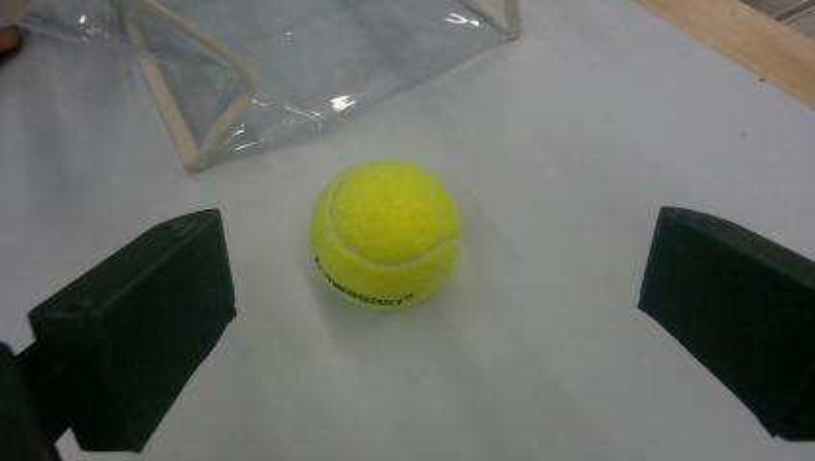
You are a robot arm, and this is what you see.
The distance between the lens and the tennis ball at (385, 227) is 6 in.
